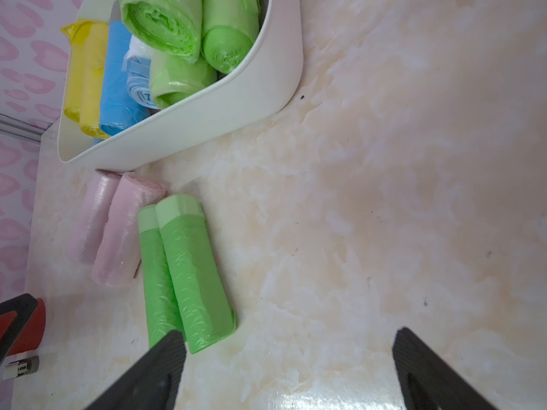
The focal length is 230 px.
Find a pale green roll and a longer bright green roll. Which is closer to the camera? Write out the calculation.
Pale green roll: pixel (179, 79), depth ≈ 19.7 cm
Longer bright green roll: pixel (165, 22), depth ≈ 17.6 cm
Comparison: 17.6 < 19.7
Closer to the camera: longer bright green roll
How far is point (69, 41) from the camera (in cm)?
44.7
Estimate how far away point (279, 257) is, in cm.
22.4
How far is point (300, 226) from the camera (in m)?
0.22
